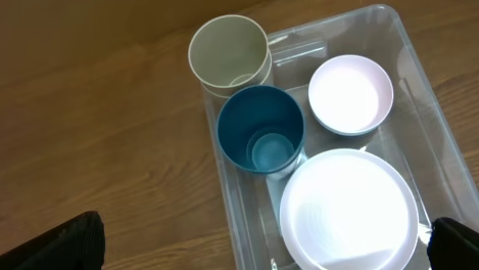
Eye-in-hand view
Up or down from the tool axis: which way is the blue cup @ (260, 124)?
down

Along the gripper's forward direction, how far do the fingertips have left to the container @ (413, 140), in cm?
34.5 cm

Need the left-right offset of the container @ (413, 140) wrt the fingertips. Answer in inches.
8.2 in to the right

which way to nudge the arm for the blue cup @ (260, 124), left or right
left

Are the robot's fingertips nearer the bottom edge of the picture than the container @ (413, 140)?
yes

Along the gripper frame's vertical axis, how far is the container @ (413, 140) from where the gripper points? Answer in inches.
7.0 in down

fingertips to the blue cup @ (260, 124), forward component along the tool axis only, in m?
0.310 m

